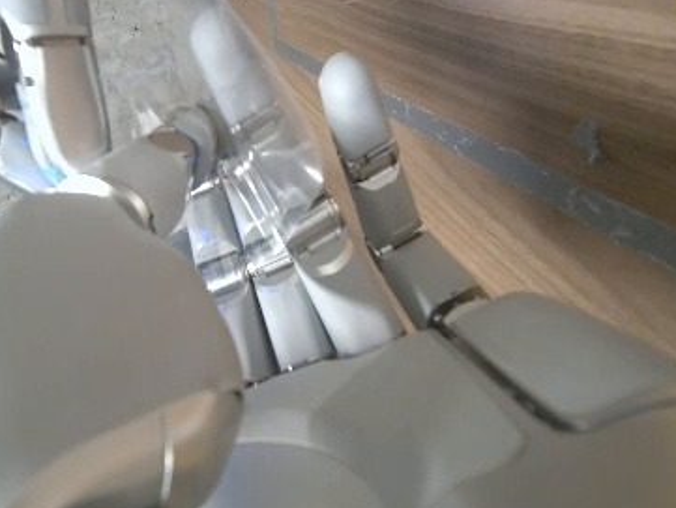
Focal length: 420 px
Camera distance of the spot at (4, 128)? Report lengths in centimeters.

9.1 centimeters, roughly.

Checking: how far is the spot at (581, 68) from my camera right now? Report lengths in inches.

Roughly 8.7 inches.

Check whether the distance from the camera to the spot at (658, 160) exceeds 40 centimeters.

No

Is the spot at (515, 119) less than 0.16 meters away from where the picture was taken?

No

